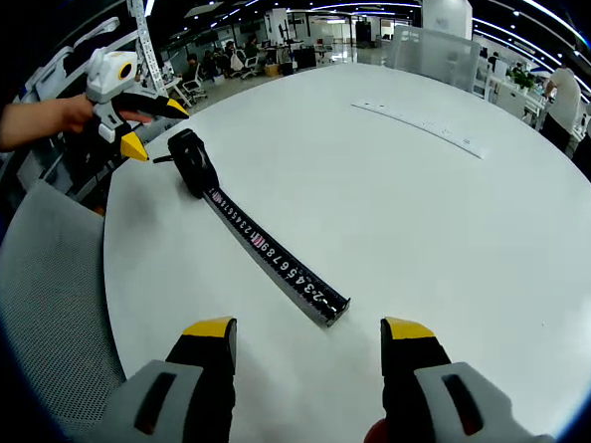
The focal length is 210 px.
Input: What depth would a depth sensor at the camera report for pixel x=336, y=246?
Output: About 199 millimeters from the camera.
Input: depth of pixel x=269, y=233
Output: About 221 millimeters from the camera.
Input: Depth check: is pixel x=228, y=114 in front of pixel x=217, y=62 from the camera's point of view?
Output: Yes.
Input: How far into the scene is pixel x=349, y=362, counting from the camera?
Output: Around 132 millimeters.
